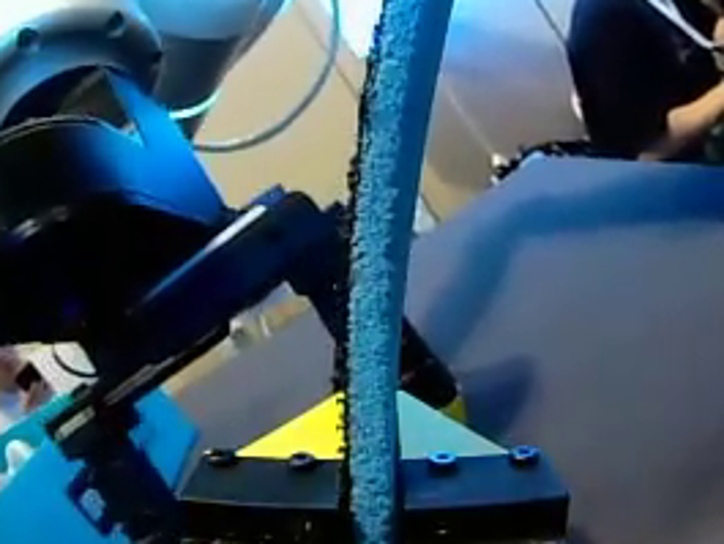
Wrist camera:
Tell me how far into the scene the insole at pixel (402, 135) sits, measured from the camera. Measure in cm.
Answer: 6.8 centimeters
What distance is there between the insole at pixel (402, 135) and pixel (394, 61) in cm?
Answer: 0.9 centimeters
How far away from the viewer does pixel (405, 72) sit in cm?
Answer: 6.5 centimeters
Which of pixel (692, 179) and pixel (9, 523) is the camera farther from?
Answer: pixel (692, 179)
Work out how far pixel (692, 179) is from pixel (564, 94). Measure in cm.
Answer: 168.1 centimeters
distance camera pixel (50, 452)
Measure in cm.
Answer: 44.1 centimeters
